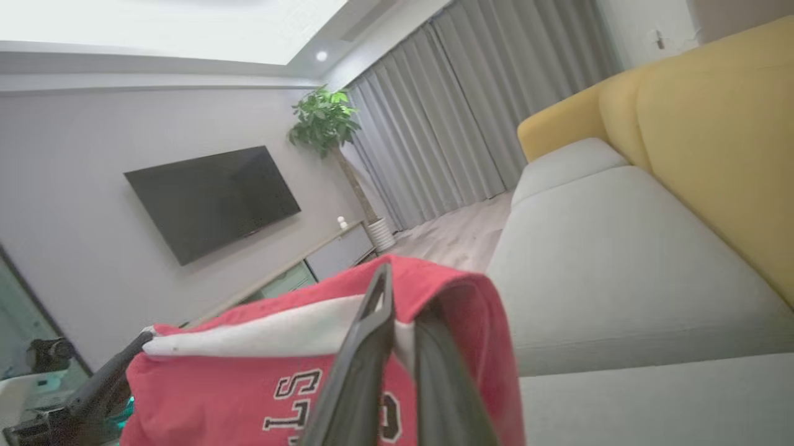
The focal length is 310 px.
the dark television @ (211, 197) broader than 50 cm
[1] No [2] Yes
[2] Yes
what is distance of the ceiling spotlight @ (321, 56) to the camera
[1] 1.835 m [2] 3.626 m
[2] 3.626 m
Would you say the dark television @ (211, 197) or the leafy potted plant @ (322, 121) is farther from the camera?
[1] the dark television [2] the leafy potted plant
[2] the leafy potted plant
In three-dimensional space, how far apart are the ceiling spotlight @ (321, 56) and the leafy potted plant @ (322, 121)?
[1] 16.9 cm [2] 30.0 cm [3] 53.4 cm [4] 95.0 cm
[4] 95.0 cm
